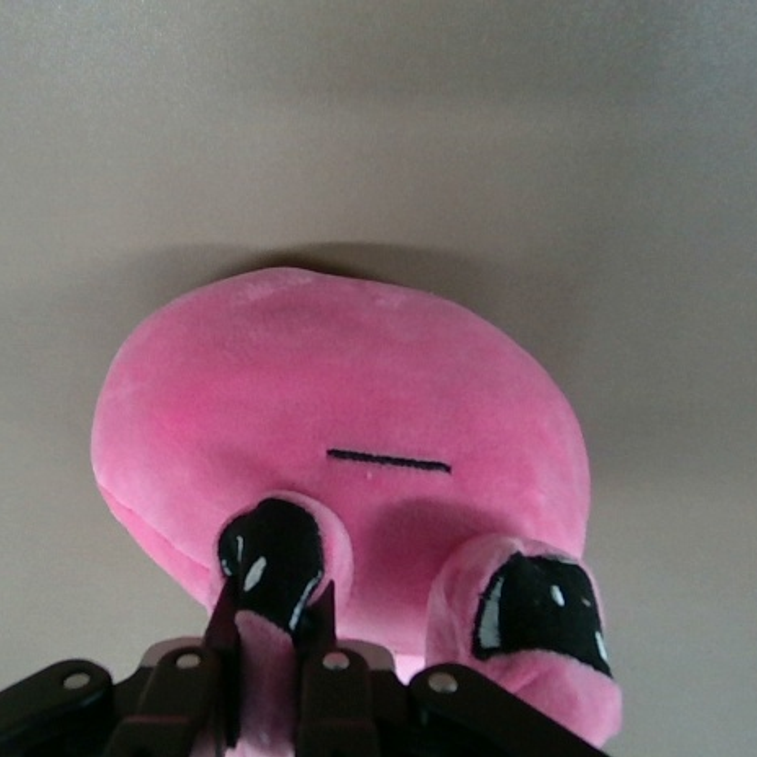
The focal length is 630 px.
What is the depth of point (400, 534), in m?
0.174
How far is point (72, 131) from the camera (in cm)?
24.5
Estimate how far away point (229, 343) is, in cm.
19.6
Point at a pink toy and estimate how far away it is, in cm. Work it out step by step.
Position in the image: (305, 431)
Opposite edges: (145, 548), (587, 485)
Span in the image = √((587 - 145)² + (548 - 485)²) = 446 px
Actual span ≈ 13.9 cm
Depth = focal length · actual span / span in the image = 630 · 13.9 / 446 = 19.6 cm
